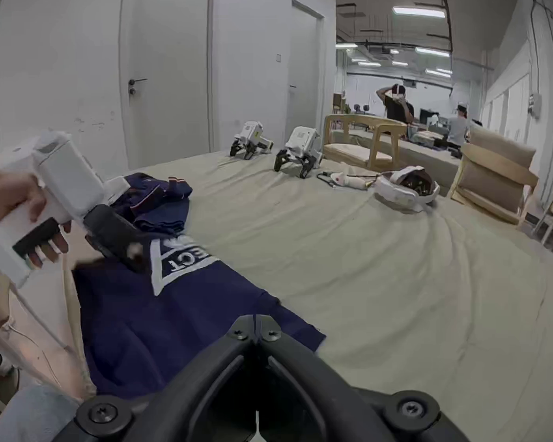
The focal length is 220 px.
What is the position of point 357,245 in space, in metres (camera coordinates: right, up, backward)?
(0.169, -0.050, -0.446)

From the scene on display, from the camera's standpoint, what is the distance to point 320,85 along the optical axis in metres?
3.11

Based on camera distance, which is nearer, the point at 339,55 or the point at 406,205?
the point at 406,205

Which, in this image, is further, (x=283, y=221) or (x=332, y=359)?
(x=283, y=221)

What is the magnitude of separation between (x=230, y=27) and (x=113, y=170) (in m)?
1.79

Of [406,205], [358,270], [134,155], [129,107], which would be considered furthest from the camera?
[134,155]

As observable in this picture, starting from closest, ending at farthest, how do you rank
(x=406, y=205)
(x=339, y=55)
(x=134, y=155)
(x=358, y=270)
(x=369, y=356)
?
1. (x=369, y=356)
2. (x=358, y=270)
3. (x=406, y=205)
4. (x=134, y=155)
5. (x=339, y=55)

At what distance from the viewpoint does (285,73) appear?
2.45 meters

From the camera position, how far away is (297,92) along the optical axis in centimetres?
280.7

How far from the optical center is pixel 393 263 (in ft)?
1.31

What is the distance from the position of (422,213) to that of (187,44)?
7.137 feet

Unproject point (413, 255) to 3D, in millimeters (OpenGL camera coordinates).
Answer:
(292, -73, -419)

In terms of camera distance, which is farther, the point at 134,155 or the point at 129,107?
the point at 134,155

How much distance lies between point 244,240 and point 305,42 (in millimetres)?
3378

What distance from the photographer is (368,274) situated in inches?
14.59

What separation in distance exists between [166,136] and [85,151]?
0.74 metres

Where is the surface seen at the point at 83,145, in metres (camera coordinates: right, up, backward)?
(-1.467, 0.591, -1.223)

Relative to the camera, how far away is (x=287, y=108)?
273.4cm

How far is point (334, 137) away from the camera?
6.719 feet

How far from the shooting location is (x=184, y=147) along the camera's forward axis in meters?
1.94

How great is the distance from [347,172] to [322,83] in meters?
2.96

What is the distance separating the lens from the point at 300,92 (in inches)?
111.99

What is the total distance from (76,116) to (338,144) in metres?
2.04
